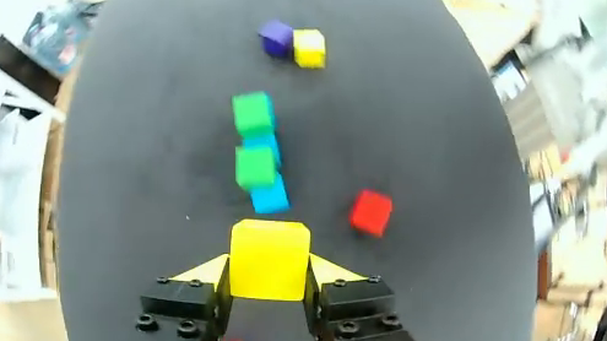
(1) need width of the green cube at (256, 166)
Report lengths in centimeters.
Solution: Best guess: 3.3 cm.
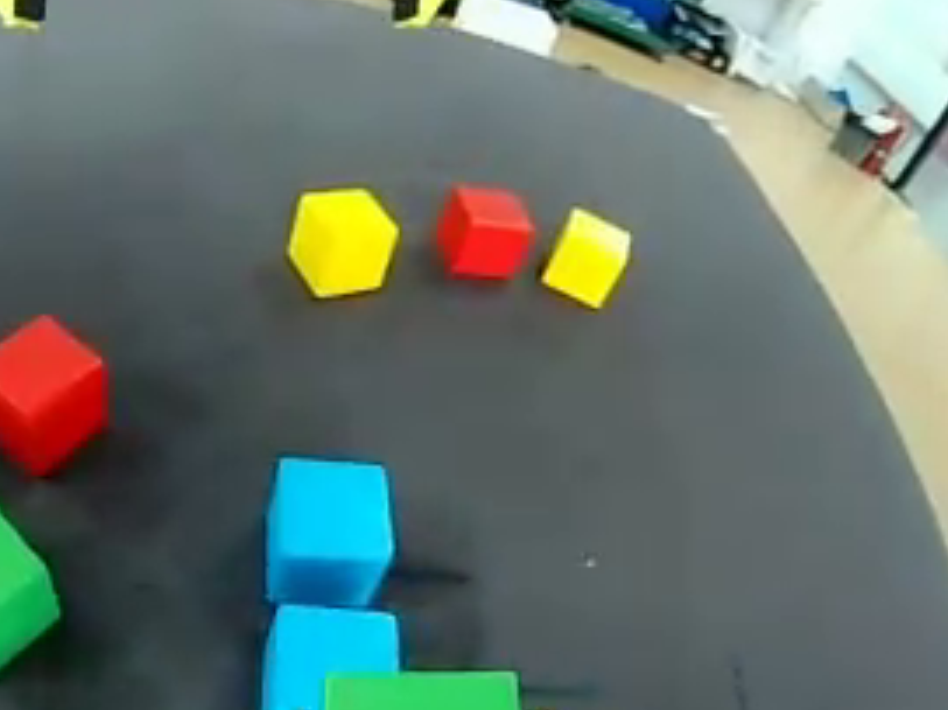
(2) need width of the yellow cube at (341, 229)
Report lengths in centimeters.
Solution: Best guess: 4.2 cm.
